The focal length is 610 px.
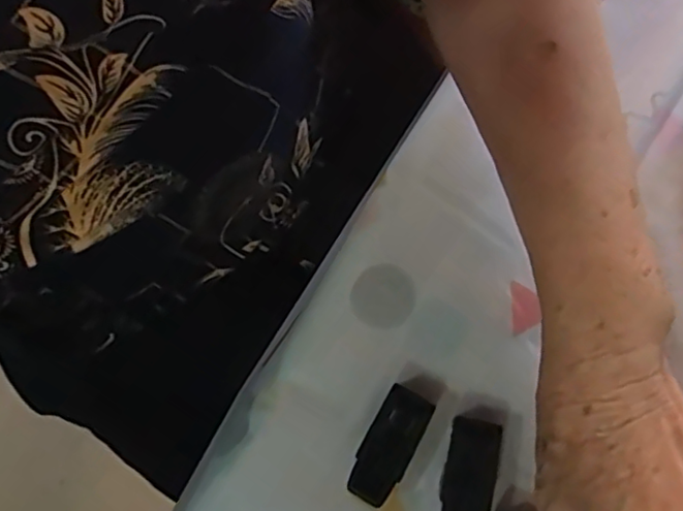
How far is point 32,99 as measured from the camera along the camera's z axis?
25.4 cm

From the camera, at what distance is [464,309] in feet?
0.982

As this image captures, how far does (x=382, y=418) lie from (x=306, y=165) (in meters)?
0.176

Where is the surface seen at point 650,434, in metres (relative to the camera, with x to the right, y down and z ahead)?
(0.116, 0.067, 0.223)

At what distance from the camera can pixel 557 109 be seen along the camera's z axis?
22.7 cm

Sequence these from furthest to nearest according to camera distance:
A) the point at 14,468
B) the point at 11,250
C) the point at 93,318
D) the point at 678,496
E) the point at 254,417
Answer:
1. the point at 14,468
2. the point at 93,318
3. the point at 254,417
4. the point at 11,250
5. the point at 678,496

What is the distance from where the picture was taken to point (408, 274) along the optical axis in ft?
0.999

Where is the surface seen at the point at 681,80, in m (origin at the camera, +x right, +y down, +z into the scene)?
(0.186, -0.096, 0.310)

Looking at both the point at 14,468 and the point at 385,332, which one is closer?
the point at 385,332

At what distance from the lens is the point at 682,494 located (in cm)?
21.7

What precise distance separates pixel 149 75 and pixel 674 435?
0.870ft

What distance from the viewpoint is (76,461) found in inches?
35.51

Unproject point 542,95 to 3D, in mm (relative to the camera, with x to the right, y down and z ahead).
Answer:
(79, -62, 228)

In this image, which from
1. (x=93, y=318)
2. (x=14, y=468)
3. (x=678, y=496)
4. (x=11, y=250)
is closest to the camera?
(x=678, y=496)

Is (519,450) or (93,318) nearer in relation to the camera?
(519,450)

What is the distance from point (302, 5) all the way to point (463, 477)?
0.261 m

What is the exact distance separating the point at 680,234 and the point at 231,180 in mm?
244

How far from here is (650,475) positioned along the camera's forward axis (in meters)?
0.218

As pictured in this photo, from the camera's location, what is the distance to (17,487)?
90.0cm

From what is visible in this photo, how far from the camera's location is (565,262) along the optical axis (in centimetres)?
23.3

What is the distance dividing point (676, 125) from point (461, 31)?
5.72 inches

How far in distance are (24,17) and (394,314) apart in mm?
190
